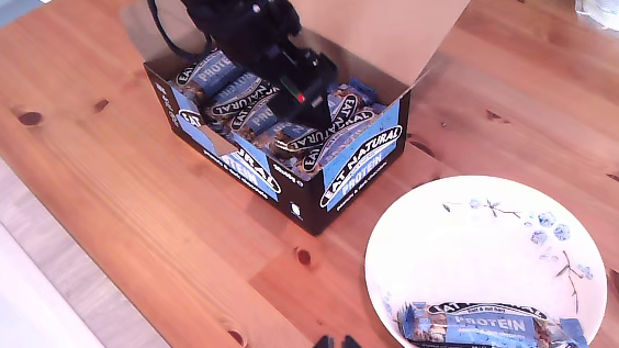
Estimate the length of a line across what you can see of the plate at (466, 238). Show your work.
Actual size ≈ 19.4 cm
Opposite edges: (369, 240), (602, 318)
Size in the image = √((602 − 369)² + (318 − 240)²) = 246 px
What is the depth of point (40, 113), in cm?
60.4
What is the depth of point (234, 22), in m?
0.359
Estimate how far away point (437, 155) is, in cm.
53.0
